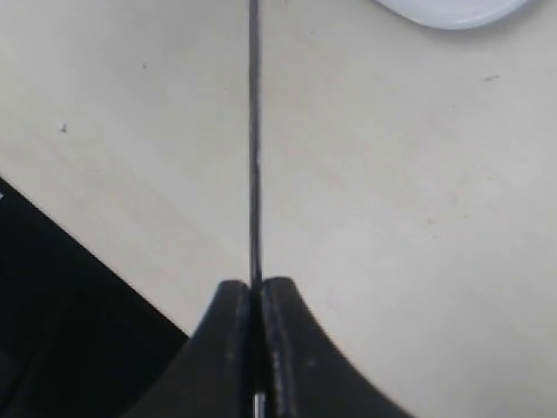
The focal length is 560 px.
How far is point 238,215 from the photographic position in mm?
228

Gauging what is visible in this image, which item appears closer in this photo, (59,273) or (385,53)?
(385,53)

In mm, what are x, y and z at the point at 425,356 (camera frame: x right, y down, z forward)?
(58, 58, 234)

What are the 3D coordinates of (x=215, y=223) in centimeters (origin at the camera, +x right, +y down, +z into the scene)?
(-2.6, 0.6, 23.1)

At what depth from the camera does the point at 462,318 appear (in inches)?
8.91

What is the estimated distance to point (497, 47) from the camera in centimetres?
19.5

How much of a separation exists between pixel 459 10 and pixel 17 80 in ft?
0.564

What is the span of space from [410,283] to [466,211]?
35mm

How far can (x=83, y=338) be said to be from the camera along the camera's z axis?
0.348 m

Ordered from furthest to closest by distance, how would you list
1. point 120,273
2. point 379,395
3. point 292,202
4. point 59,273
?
point 59,273 > point 120,273 > point 292,202 > point 379,395

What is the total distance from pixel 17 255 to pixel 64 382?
0.127 metres

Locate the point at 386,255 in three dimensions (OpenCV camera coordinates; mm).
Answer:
(42, 18, 224)

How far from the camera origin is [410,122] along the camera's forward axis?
0.678 ft

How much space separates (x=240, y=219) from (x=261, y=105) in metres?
0.047

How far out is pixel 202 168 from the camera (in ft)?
0.738

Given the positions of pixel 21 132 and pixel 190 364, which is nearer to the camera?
pixel 190 364

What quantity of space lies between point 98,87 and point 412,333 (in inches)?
6.26

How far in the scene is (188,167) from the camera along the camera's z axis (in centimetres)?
22.6

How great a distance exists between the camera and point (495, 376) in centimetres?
23.1

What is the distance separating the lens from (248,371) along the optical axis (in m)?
0.096

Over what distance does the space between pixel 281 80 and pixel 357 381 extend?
0.486 ft

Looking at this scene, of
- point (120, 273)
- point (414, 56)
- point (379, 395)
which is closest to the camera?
point (379, 395)

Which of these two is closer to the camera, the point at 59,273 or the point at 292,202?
the point at 292,202
